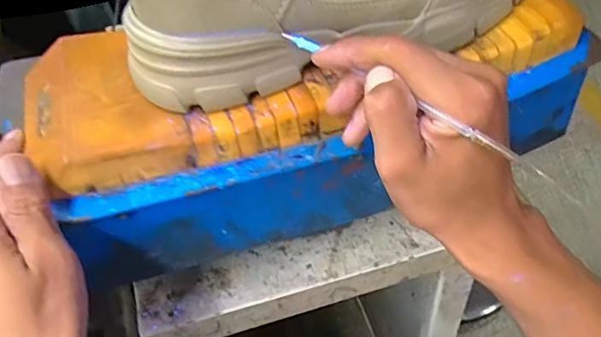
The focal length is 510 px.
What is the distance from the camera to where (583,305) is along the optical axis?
26.0 cm

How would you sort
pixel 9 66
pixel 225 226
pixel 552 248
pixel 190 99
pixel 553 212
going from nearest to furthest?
pixel 552 248
pixel 190 99
pixel 225 226
pixel 9 66
pixel 553 212

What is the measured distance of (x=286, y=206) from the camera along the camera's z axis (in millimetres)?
352

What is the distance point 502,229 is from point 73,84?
0.276m

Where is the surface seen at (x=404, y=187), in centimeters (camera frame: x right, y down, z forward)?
(5.3, 0.9, 25.4)

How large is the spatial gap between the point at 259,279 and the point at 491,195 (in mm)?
215

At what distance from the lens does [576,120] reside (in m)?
1.480

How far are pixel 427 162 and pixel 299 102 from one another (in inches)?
3.93

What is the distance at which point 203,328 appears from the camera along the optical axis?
39.7 cm

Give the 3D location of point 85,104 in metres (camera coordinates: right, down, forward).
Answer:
(-0.130, -0.039, 0.319)

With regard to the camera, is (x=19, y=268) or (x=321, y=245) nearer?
(x=19, y=268)

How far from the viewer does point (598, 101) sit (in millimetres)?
1475

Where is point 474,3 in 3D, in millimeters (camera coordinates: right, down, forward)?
(113, -107, 326)

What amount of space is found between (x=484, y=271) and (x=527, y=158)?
4.324 ft

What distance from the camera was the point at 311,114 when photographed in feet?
1.041

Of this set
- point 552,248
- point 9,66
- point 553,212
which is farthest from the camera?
point 553,212

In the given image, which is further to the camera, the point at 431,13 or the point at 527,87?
the point at 527,87

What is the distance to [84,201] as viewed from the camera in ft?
0.975

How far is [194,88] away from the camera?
0.997 feet

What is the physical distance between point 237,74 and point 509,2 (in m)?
0.195

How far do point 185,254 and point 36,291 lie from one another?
114 mm

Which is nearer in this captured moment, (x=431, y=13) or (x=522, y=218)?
(x=522, y=218)

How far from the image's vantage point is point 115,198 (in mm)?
299
